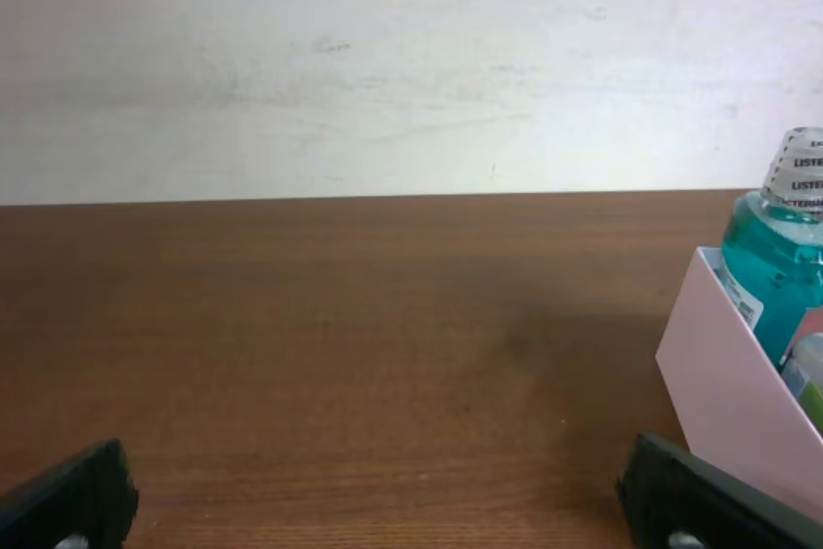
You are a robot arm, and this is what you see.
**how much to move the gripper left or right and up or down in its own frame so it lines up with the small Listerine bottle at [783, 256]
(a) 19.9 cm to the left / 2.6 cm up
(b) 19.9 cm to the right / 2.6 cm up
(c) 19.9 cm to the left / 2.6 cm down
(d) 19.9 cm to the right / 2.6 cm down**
d

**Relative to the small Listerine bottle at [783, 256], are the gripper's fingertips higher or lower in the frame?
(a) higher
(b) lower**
b

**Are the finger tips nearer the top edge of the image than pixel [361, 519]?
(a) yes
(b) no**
a

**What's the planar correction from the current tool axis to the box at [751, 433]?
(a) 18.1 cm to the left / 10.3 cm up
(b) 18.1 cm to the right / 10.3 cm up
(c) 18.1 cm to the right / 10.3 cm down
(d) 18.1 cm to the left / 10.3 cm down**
c

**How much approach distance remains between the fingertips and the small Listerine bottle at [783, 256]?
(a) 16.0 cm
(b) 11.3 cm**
a

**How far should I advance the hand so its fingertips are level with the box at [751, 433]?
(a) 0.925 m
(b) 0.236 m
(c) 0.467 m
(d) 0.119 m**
d

